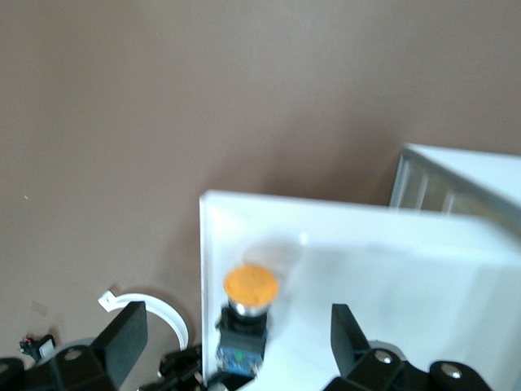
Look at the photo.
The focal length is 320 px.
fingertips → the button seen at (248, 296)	0.053 meters.
